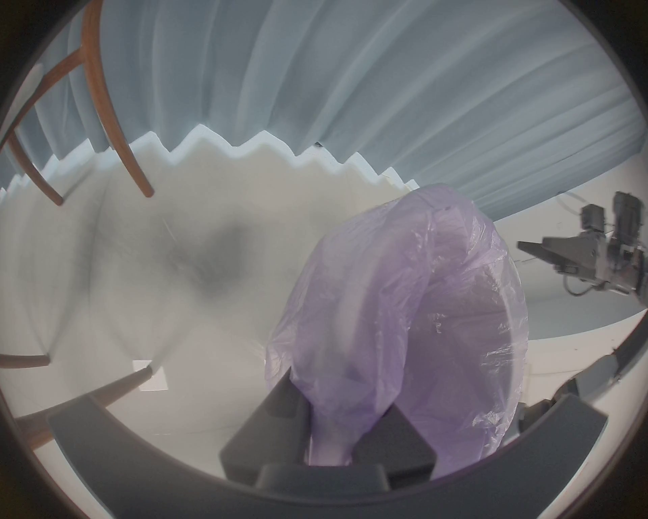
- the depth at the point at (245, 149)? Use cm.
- 46cm
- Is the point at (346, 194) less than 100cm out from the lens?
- Yes
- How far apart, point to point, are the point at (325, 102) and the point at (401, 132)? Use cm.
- 33cm
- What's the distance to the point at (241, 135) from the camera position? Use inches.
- 16in
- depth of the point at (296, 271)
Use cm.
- 46cm
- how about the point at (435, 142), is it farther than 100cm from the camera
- No
